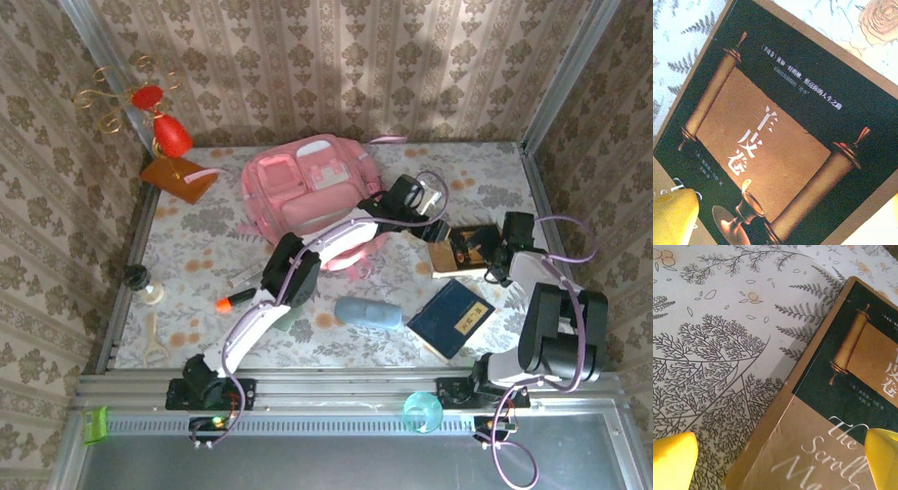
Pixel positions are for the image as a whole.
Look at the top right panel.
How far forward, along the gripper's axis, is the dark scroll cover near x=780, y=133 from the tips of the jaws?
About 3.0 cm
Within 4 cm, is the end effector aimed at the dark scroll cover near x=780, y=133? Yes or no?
Yes
